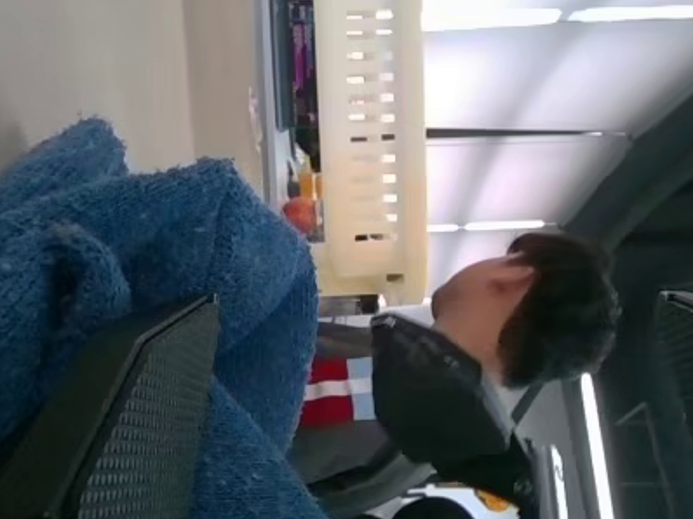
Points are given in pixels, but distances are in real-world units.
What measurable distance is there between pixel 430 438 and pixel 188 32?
0.244 metres

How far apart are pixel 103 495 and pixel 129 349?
0.016 metres

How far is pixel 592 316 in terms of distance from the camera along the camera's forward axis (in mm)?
916

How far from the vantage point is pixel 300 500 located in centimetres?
9.9

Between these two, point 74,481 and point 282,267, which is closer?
point 74,481

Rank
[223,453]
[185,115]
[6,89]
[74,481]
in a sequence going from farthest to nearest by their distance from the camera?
[185,115] → [6,89] → [223,453] → [74,481]

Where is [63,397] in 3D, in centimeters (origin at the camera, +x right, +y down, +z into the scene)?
(-2.8, 1.4, 6.8)

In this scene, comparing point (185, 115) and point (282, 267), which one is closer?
point (282, 267)

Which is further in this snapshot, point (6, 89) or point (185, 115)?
point (185, 115)

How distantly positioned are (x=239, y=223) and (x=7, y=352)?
4.1 cm

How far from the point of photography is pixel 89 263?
89 millimetres

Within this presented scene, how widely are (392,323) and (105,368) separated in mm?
95

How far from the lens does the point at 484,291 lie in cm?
94.2

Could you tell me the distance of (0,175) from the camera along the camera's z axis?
0.116 metres

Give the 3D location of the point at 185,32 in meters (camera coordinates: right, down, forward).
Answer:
(-0.075, -0.107, 0.324)

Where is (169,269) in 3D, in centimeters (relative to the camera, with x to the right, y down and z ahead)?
(-2.7, 0.1, 10.6)

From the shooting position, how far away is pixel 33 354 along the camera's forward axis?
3.32 inches

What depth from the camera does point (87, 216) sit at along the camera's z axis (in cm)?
9.5

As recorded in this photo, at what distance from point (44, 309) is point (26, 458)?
0.028 m

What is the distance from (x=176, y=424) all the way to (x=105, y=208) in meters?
0.033

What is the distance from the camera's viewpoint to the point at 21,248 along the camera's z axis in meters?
0.086

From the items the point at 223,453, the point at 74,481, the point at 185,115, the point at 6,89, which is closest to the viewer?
the point at 74,481

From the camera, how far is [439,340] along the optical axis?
6.45 inches
